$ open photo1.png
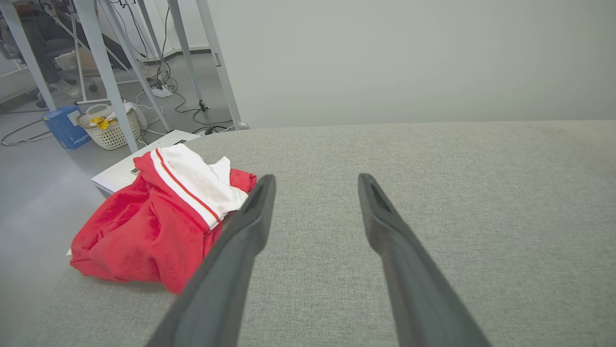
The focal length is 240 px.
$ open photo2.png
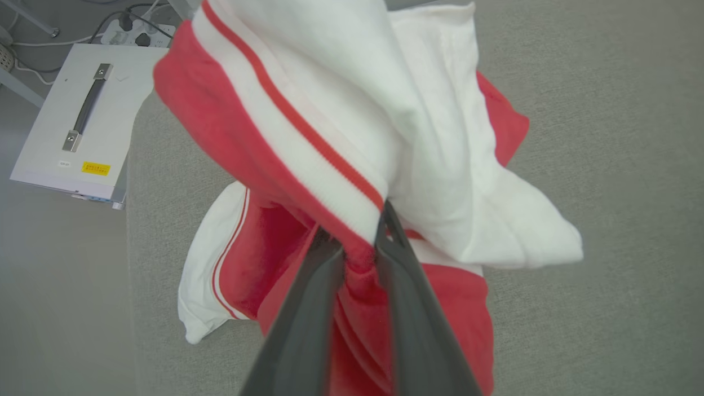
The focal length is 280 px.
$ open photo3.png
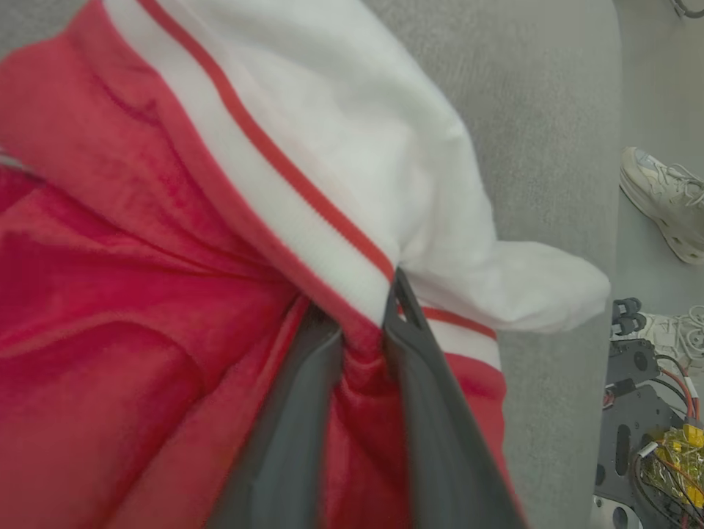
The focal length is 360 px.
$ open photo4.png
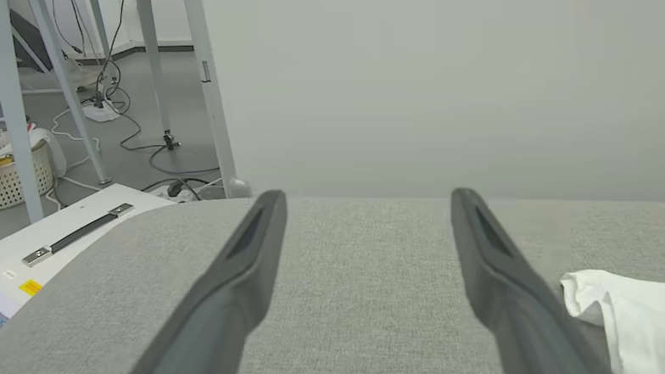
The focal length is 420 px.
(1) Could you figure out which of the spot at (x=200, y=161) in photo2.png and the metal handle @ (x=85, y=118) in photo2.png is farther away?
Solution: Of the spot at (x=200, y=161) in photo2.png and the metal handle @ (x=85, y=118) in photo2.png, the camera is farther from the metal handle @ (x=85, y=118) in photo2.png.
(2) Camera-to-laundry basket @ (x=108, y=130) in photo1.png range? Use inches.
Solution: The scene depth at the laundry basket @ (x=108, y=130) in photo1.png is 39.6 inches.
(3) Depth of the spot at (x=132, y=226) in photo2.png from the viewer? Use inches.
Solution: From the lens, the spot at (x=132, y=226) in photo2.png is about 10.3 inches away.
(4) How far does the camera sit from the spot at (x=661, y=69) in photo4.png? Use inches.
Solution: In camera coordinates, the spot at (x=661, y=69) in photo4.png has a depth of 19.0 inches.
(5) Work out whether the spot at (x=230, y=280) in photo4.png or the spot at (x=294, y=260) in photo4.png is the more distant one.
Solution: In terms of distance to the camera, between the spot at (x=230, y=280) in photo4.png and the spot at (x=294, y=260) in photo4.png the larger belongs to the spot at (x=294, y=260) in photo4.png.
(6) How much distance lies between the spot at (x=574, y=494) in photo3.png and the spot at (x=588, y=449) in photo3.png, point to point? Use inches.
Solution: From the spot at (x=574, y=494) in photo3.png to the spot at (x=588, y=449) in photo3.png it is 1.0 inches.
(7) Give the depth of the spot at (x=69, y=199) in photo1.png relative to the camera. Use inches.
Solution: Relative to the camera, the spot at (x=69, y=199) in photo1.png sits at a depth of 33.1 inches.
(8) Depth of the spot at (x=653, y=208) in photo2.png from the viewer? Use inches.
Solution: Judging by eye, the spot at (x=653, y=208) in photo2.png is 8.4 inches from the camera.
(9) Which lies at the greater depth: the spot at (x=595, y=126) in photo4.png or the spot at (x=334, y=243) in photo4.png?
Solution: Between the spot at (x=595, y=126) in photo4.png and the spot at (x=334, y=243) in photo4.png, the object deeper in the scene is the spot at (x=595, y=126) in photo4.png.
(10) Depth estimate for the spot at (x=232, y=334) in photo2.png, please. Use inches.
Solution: The spot at (x=232, y=334) in photo2.png sits 8.7 inches from the camera.
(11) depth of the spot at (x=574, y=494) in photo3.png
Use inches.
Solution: Along the camera's viewing axis, the spot at (x=574, y=494) in photo3.png is 6.9 inches out.
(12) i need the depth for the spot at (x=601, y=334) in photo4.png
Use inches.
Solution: The scene depth at the spot at (x=601, y=334) in photo4.png is 9.5 inches.
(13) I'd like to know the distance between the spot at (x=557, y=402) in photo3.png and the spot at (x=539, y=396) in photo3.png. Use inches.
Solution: The segment joining the spot at (x=557, y=402) in photo3.png and the spot at (x=539, y=396) in photo3.png has a length of 0.6 inches.
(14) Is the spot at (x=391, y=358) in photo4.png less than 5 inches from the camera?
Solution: No.
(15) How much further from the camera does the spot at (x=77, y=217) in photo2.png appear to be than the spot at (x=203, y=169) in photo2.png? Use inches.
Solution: Compared with the spot at (x=203, y=169) in photo2.png, the spot at (x=77, y=217) in photo2.png is farther from the lens by 14.1 inches.
